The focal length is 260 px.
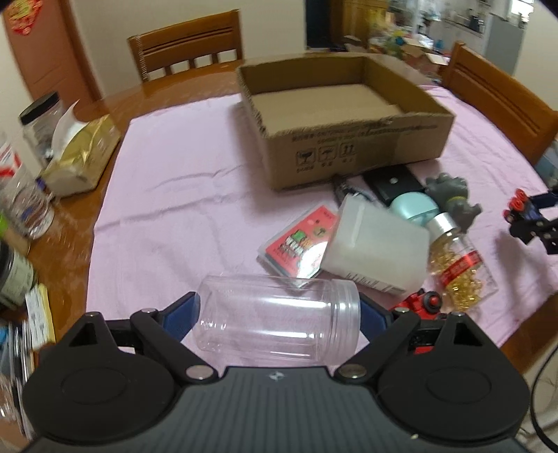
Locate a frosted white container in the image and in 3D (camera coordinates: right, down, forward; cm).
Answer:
(377, 251), at (7.4, 1.8, 18.5)

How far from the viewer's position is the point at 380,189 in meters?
0.28

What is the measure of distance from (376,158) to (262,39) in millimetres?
2029

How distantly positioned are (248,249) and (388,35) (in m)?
3.85

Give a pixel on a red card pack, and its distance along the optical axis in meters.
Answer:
[297,240], 0.238 meters

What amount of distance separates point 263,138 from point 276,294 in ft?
0.53

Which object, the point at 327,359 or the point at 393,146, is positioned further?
the point at 393,146

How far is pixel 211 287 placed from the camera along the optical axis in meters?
0.13

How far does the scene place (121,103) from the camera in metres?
0.50

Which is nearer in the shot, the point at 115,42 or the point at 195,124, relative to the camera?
the point at 195,124

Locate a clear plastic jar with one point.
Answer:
(277,321)

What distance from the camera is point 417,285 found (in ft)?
0.60

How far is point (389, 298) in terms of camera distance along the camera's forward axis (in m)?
0.21

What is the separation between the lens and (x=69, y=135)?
295 millimetres

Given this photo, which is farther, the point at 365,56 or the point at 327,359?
the point at 365,56

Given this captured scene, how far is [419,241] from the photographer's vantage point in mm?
195

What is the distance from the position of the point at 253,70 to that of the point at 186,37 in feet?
1.79

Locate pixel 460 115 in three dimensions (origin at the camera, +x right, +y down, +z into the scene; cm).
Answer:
(37.0, -23.0, 39.9)

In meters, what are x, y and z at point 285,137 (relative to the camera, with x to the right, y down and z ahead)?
(0.006, -0.082, 0.231)

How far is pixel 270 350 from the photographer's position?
119 mm
